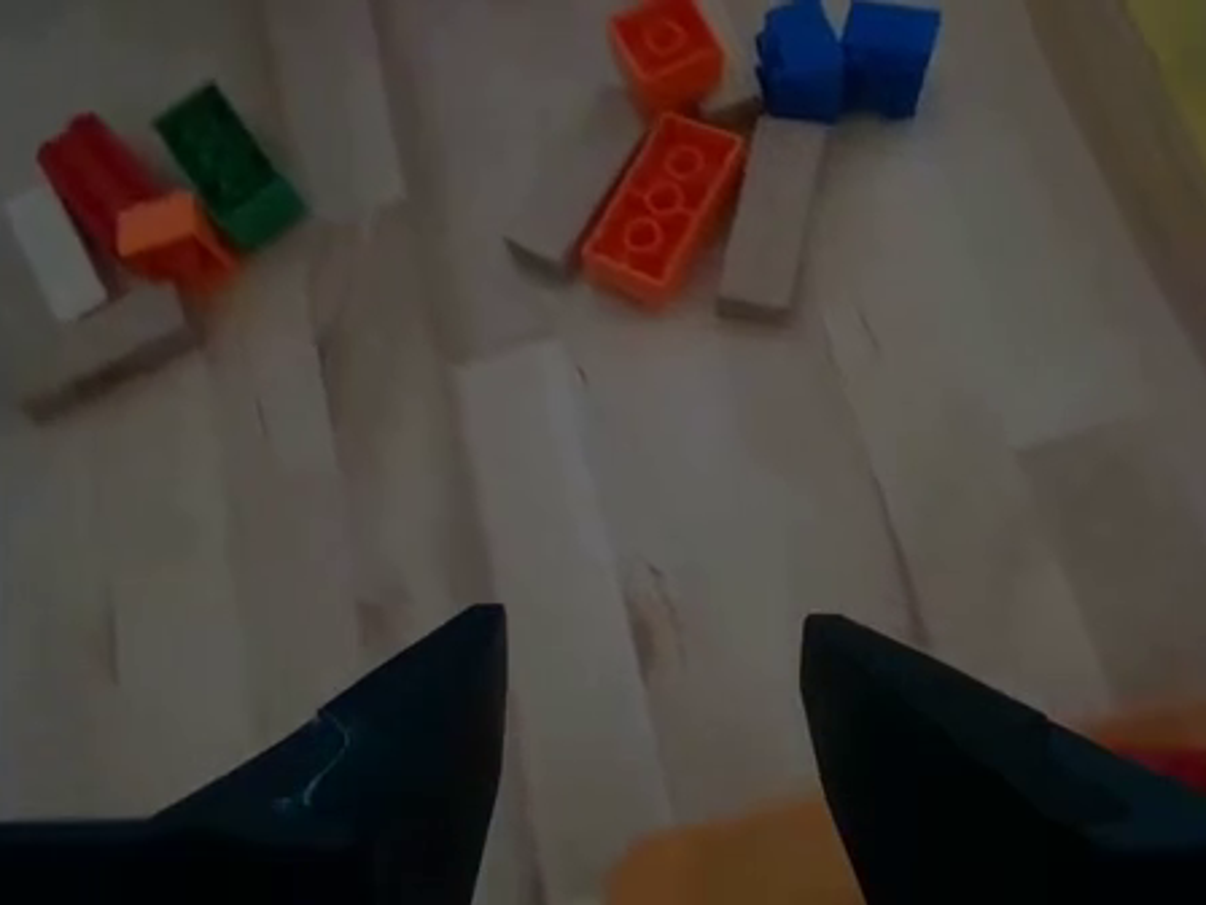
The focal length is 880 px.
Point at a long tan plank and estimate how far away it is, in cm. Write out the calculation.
Pixel: (572, 583)
Endpoints: (497, 354), (608, 867)
Size in pixels = √((608 − 497)² + (867 − 354)²) = 525 px
Actual size ≈ 18.0 cm
Depth = focal length × actual size / size in pixels = 880 × 18.0 / 525 = 30.2 cm
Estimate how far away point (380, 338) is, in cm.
33.4
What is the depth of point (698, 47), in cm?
30.8
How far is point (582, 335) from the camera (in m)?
0.32
